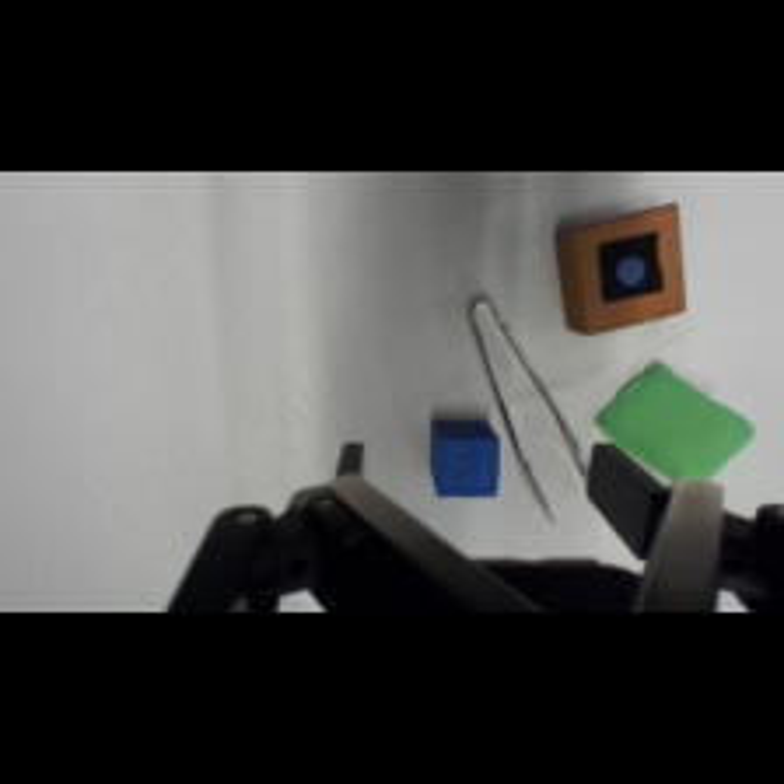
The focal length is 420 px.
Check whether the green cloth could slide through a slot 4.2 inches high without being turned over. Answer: yep
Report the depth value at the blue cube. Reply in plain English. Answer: Depth: 15.1 inches.
